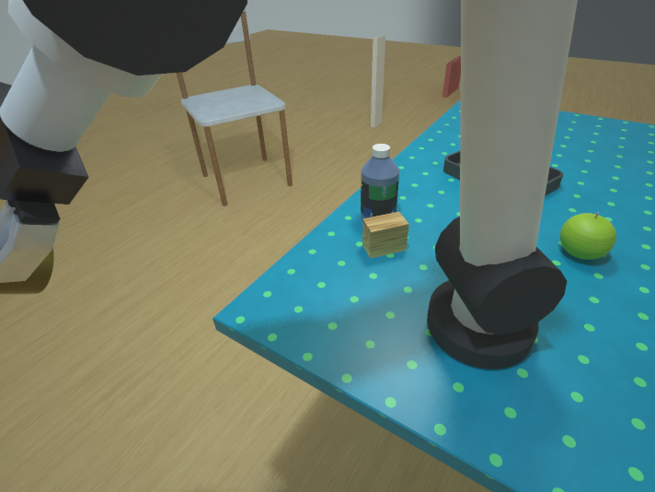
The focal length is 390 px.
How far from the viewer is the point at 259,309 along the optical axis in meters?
0.586

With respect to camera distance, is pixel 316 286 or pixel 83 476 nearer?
pixel 316 286

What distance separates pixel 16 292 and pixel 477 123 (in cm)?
43.5

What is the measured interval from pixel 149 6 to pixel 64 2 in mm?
35

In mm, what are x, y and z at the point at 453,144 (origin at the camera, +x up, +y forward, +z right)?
(261, 1004, 323)

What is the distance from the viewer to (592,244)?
23.59 inches

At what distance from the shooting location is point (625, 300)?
568mm

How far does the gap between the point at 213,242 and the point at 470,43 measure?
5.473 feet

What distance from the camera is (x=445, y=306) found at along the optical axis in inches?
20.80

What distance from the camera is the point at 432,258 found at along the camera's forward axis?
659 mm

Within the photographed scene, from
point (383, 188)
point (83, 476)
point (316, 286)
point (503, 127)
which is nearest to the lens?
point (503, 127)

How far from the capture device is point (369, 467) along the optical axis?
104.3 cm

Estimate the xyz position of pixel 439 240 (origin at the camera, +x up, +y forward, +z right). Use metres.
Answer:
(0.006, 0.503, 0.143)

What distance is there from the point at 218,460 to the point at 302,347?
0.749 meters

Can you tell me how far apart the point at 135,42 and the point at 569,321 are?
59.1 centimetres

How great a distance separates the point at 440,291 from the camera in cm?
55.0

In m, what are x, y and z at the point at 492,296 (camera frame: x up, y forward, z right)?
(-0.053, 0.415, 0.174)

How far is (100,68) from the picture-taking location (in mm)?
215

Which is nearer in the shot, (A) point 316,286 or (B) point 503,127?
(B) point 503,127

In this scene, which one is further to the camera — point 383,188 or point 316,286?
point 383,188

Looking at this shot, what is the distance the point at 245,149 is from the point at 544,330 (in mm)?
2380

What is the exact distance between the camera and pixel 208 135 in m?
1.840

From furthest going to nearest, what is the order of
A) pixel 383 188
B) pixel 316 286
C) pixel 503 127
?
pixel 383 188, pixel 316 286, pixel 503 127
